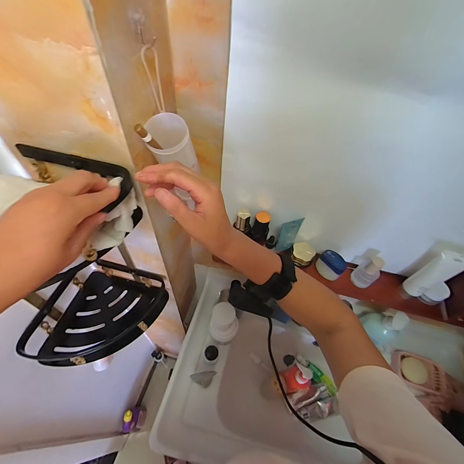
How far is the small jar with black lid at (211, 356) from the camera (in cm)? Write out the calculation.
Opposite edges: (211, 344), (211, 364)
True size ≈ 5.7 cm
Size in the image = 364 - 344 = 20 px
Focal length ≈ 240 px
Depth = focal length × true size / size in the image = 240 × 5.7 / 20 = 68.4 cm
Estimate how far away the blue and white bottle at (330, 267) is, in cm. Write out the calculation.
Opposite edges: (319, 254), (340, 275)
True size ≈ 6.7 cm
Size in the image = √((340 - 319)² + (275 - 254)²) = 30 px
Depth = focal length × true size / size in the image = 240 × 6.7 / 30 = 53.6 cm
